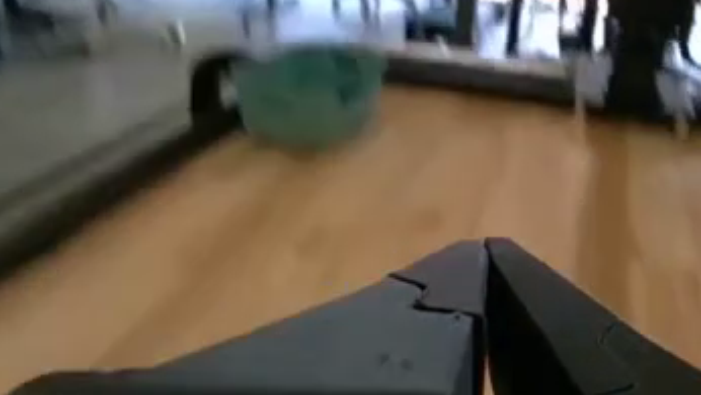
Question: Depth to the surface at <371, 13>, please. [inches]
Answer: around 172.8 in

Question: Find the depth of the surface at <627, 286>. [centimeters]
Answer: around 40.9 cm

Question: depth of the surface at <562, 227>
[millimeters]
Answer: around 475 mm

